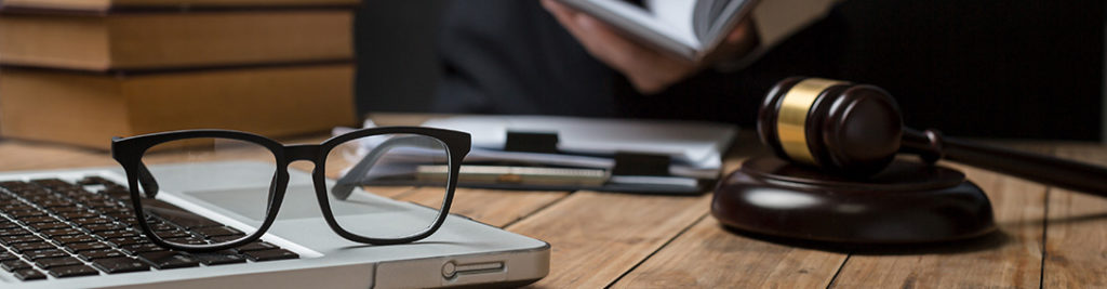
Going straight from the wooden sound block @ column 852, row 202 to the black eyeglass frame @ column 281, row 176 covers 244 mm.
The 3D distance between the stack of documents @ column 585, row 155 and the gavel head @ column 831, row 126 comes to 237 mm.
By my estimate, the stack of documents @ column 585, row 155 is 915 mm from the camera.
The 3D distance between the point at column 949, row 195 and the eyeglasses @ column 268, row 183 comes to 290 mm.
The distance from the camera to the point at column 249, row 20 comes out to 1138 mm.
